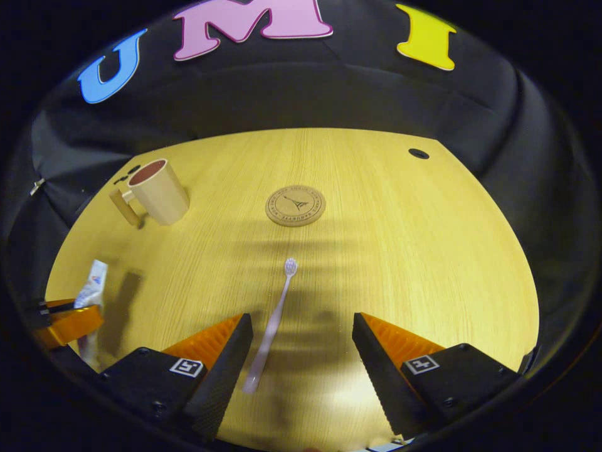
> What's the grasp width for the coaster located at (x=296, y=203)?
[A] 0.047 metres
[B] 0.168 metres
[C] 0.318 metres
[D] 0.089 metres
[D] 0.089 metres
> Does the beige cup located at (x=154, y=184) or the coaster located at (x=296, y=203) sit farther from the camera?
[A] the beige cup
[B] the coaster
[B] the coaster
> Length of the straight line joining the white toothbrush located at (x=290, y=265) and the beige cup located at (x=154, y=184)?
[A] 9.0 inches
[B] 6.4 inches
[A] 9.0 inches
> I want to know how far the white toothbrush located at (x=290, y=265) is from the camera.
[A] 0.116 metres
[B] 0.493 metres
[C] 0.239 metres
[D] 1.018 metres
[C] 0.239 metres
